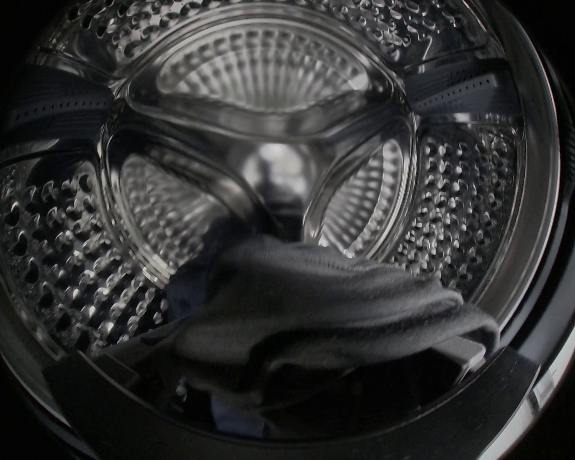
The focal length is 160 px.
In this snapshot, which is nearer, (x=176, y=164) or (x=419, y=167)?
(x=176, y=164)

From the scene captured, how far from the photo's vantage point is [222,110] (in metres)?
0.131

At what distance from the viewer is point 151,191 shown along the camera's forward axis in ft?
0.523

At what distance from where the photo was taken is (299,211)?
16.9cm

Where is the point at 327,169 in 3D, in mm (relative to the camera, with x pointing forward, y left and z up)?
(164, -46, 68)

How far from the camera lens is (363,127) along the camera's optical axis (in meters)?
0.167

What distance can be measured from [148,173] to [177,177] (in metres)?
0.043

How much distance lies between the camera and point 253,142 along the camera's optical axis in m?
0.144

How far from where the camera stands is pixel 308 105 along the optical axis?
139 mm

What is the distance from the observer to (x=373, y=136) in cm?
17.7

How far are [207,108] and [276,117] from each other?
0.076m

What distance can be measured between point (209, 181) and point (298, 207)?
0.104 metres

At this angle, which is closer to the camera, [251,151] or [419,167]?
[251,151]

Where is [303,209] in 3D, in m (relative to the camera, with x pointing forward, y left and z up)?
(0.170, -0.019, 0.022)

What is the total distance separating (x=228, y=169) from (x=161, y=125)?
10.3 centimetres

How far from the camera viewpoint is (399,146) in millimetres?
196
